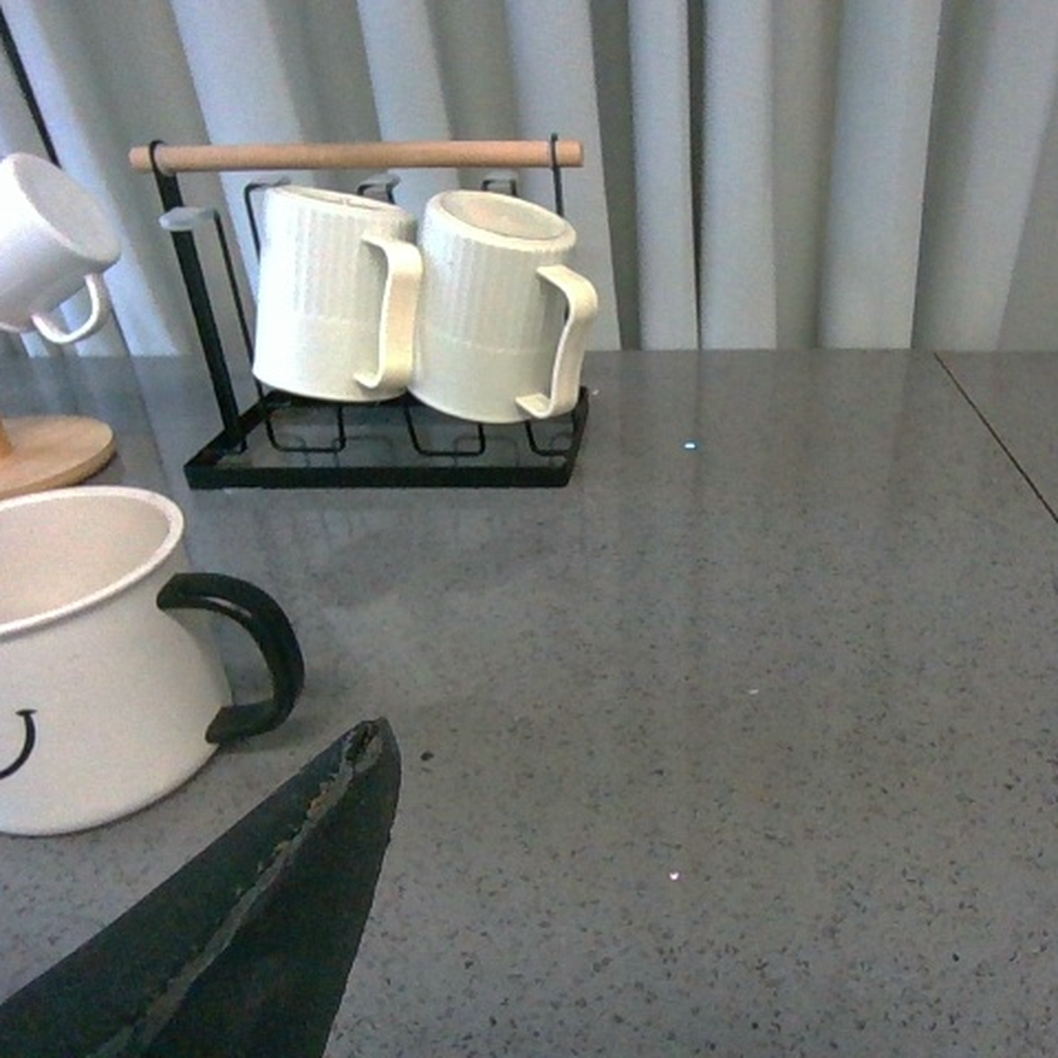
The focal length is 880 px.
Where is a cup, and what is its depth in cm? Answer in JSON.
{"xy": [89, 684], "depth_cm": 26.4}
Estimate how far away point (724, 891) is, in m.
0.27
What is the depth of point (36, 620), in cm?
24.7
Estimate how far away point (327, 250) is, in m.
0.43
